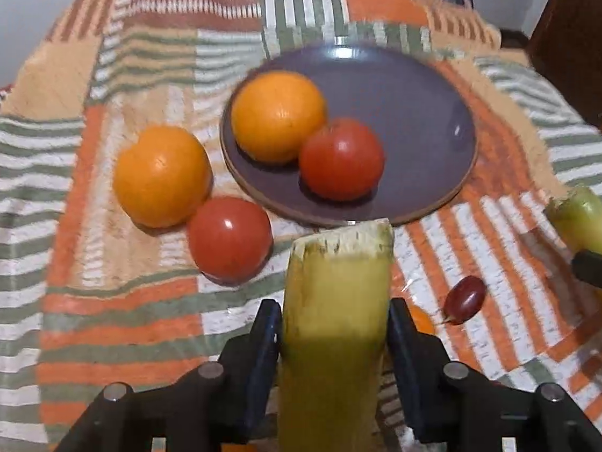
Does the tomato at pixel (341, 159) measure over 2 cm across? True or false?

True

What camera-frame translation would place the purple plate at pixel (422, 123) exactly where the tomato at pixel (341, 159) is (left/right, up/down, forward/back)? [cm] Use signs: + is right and down and forward.

-6.5, +4.4, -6.5

